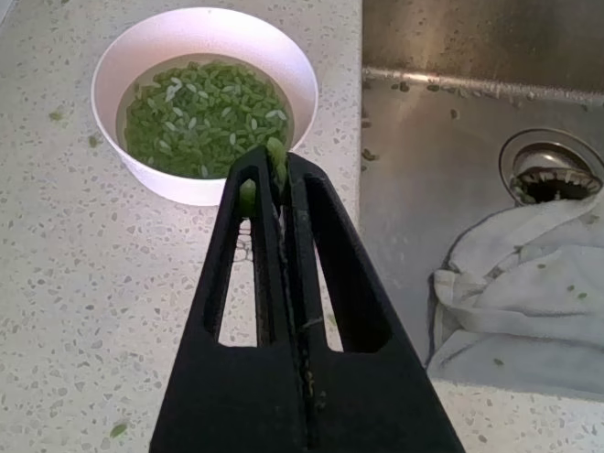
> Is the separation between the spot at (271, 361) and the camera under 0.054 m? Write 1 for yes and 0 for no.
0
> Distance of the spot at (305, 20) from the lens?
The distance between the camera and the spot at (305, 20) comes out to 0.392 m.
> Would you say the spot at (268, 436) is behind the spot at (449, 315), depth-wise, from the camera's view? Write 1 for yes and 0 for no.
0
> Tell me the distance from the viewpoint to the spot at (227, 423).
The spot at (227, 423) lies at roughly 0.070 m from the camera.
